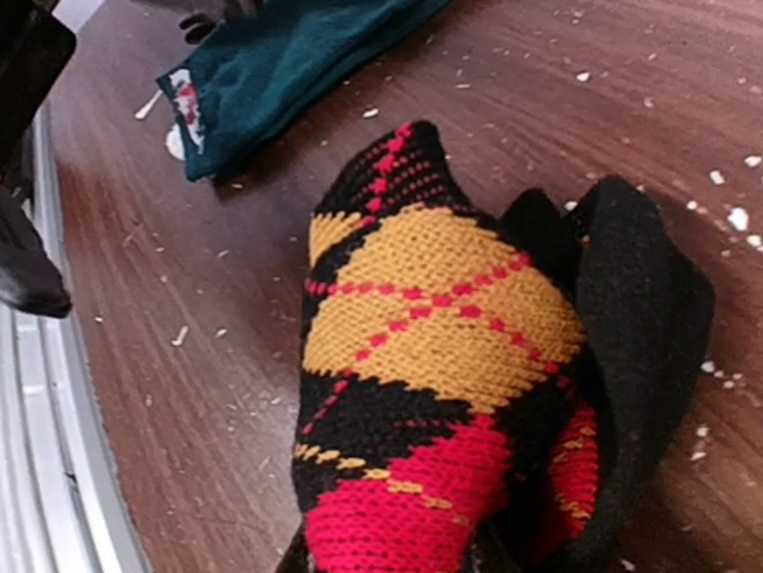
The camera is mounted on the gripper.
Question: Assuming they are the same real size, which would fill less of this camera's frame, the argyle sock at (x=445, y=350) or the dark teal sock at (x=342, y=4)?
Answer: the dark teal sock

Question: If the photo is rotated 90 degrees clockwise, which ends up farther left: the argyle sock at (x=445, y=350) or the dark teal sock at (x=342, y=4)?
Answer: the argyle sock

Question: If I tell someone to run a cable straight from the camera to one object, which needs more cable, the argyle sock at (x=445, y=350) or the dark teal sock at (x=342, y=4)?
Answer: the dark teal sock

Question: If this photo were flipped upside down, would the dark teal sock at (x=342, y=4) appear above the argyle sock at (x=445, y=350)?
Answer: no

